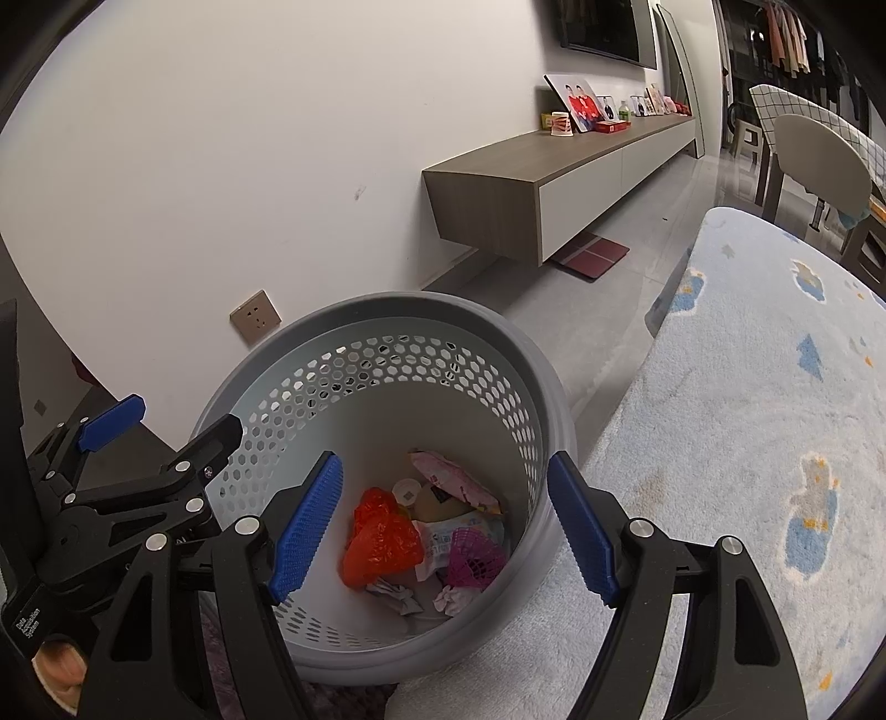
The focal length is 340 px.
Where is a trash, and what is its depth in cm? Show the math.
Location: (438, 471)
Edges: (409, 453), (500, 508)
Size in pixels = √((500 − 409)² + (508 − 453)²) = 106 px
Actual size ≈ 11.9 cm
Distance = focal length × actual size / size in pixels = 340 × 11.9 / 106 = 38.2 cm
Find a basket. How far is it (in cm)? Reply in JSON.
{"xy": [370, 378], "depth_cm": 31.8}
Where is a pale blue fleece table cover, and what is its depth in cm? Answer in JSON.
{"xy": [706, 406], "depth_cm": 16.4}
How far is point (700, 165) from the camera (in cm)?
171.1
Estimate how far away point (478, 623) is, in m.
0.107
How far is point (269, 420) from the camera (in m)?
0.277
